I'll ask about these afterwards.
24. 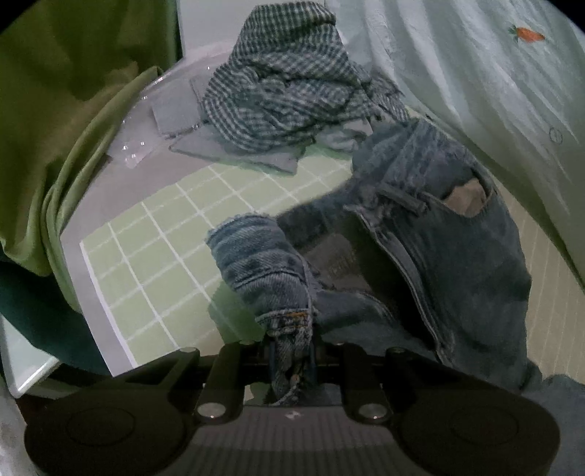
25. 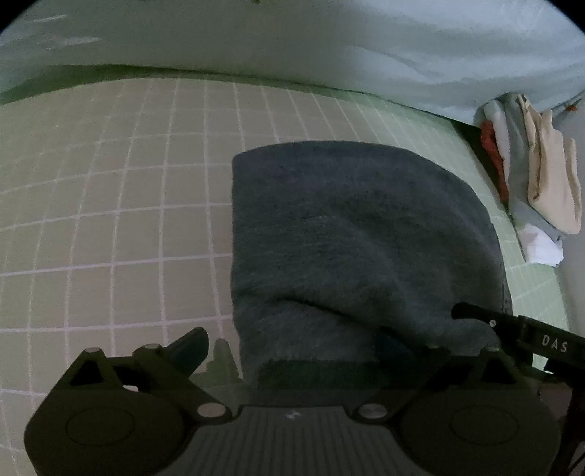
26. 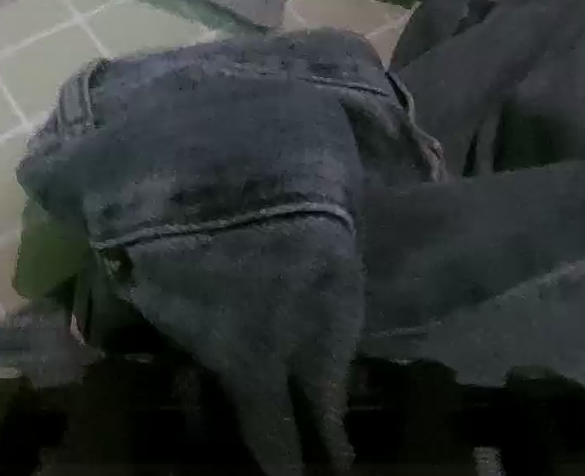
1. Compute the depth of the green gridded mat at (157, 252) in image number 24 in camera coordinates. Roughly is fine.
0.24 m
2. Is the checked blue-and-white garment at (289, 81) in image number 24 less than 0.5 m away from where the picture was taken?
Yes
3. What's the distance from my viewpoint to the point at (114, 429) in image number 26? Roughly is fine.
0.08 m
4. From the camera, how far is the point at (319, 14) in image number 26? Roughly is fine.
0.29 m
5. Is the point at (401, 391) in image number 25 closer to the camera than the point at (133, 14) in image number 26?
Yes
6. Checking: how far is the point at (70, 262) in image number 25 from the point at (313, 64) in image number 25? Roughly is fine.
0.37 m
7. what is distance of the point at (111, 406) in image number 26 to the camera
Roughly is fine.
0.09 m
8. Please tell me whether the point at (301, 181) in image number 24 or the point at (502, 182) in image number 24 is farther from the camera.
The point at (502, 182) in image number 24
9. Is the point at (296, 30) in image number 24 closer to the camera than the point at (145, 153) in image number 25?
No
